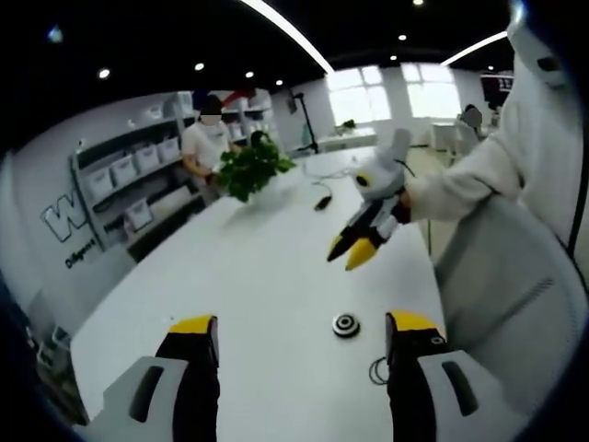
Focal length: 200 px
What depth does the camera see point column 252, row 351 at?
It's about 28.3 centimetres away.

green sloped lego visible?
nope

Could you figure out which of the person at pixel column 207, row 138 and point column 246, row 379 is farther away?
It would be the person at pixel column 207, row 138.

